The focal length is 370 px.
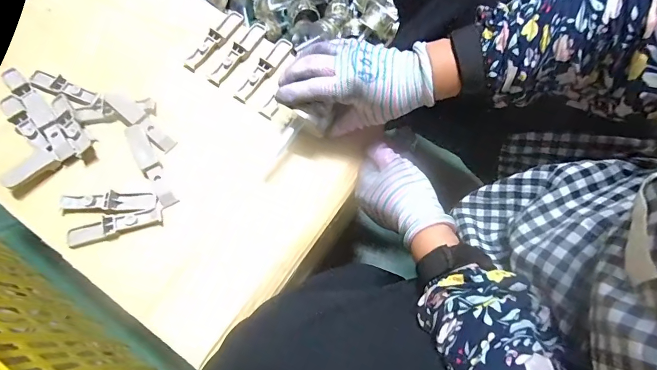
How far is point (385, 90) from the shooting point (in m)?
0.35

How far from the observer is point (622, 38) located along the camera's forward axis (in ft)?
0.92

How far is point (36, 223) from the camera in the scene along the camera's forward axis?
0.40 m

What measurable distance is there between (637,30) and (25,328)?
2.124ft

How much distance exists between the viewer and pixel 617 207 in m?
0.30

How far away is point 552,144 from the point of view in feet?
1.28

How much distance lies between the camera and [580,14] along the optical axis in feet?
0.96

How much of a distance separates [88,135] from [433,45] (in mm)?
397

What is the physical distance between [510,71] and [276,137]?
251 millimetres

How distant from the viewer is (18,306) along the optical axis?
444 millimetres

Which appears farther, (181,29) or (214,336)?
(181,29)

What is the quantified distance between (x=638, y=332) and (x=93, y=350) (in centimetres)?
56.7

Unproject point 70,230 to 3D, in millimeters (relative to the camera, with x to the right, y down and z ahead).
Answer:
(-271, 48, 385)

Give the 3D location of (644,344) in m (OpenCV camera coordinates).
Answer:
(0.154, 0.078, 0.179)

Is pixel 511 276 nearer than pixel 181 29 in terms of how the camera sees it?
Yes

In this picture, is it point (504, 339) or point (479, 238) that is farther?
point (479, 238)

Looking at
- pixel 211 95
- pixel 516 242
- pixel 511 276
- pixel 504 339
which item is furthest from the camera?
pixel 211 95

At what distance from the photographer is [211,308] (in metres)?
0.38

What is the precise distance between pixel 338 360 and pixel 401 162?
34.0 cm

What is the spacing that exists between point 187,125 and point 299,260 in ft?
0.68

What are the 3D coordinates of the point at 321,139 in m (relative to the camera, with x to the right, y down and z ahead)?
(-0.008, -0.052, 0.417)

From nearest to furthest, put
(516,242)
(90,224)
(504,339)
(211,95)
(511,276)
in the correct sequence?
1. (504,339)
2. (511,276)
3. (516,242)
4. (90,224)
5. (211,95)

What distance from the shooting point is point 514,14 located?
1.025 ft
